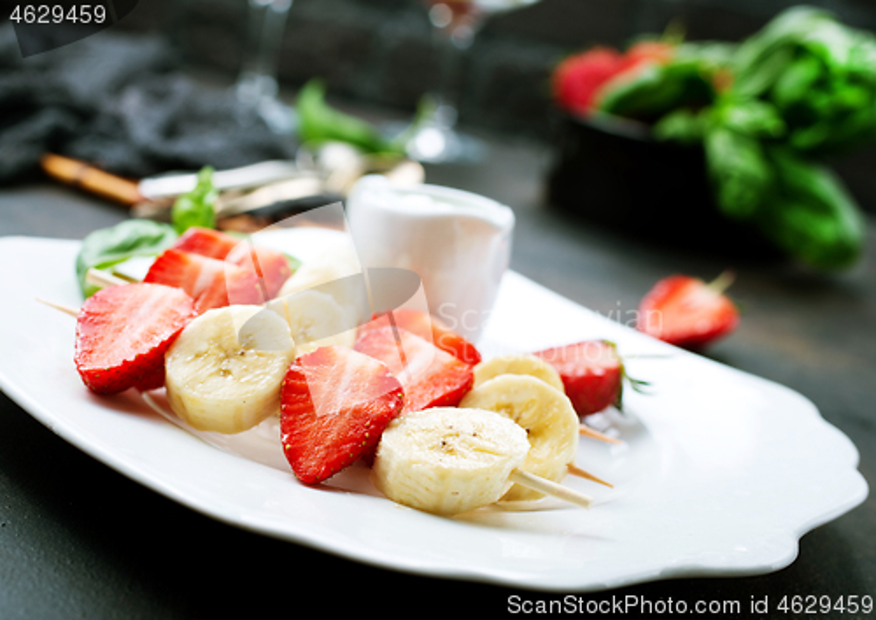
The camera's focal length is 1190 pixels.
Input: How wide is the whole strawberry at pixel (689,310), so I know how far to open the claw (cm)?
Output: approx. 2.6cm
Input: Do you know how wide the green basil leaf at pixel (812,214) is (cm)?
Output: approx. 3.9cm
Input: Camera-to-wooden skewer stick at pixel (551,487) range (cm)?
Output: approx. 26.1cm
